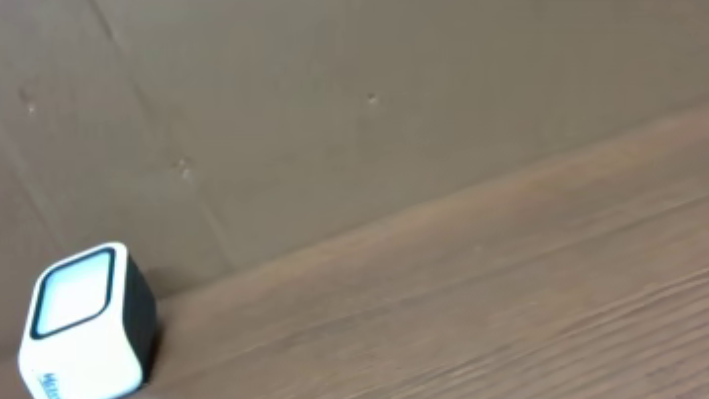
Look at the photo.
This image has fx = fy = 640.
Question: Which would the camera see as farther away: point [172, 159] or point [611, 204]?
Answer: point [172, 159]

Question: At what distance from the camera does point [672, 263] appear in centimetres? Leave out the unit.
Answer: 41.6

Question: Point [550, 89] farther than point [676, 210] by in centimetres? Leave out the unit.
Answer: 15.0

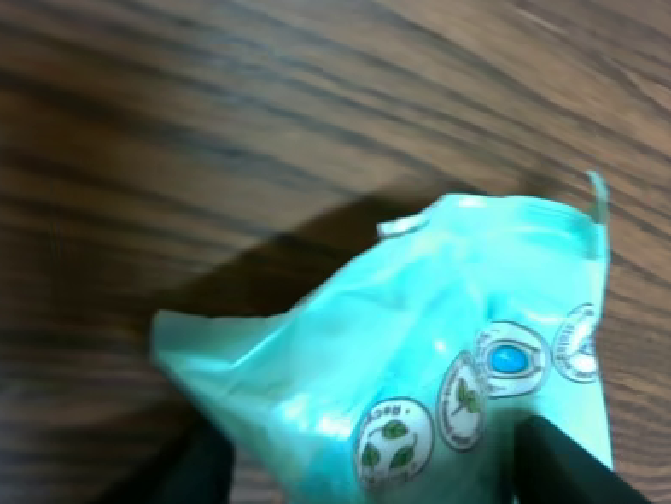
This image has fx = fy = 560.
Question: Which would the camera see as farther away: point [448, 392] or point [470, 169]?
Answer: point [470, 169]

Question: At what distance from the camera does point [499, 443] appear in centimetres? Leave out the unit.
Answer: 8.7

